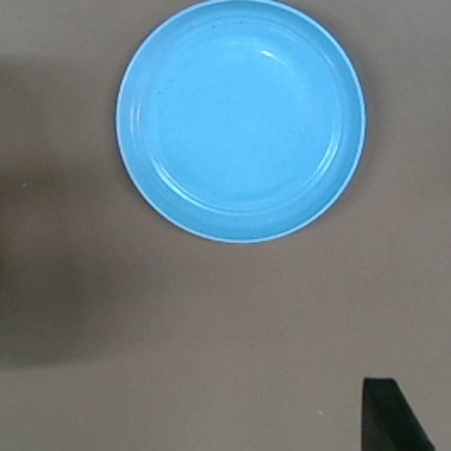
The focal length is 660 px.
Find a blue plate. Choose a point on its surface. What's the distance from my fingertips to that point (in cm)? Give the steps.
Where the fingertips would meet: pixel (172, 394), depth ≈ 16.4 cm
Blue plate: pixel (239, 121), depth ≈ 54.2 cm
Forward = object depth - fingertip depth = 54.2 - 16.4 = 37.8 cm
Right of the fingertips ≈ 3.2 cm
Down from the fingertips ≈ -8.3 cm
Total distance = sqrt(forward^2 + right^2 + down^2) = sqrt(37.8^2 + 3.2^2 + (-8.3)^2) = 38.8 cm
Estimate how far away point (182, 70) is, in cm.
53.5
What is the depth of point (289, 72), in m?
0.531
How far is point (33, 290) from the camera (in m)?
0.587
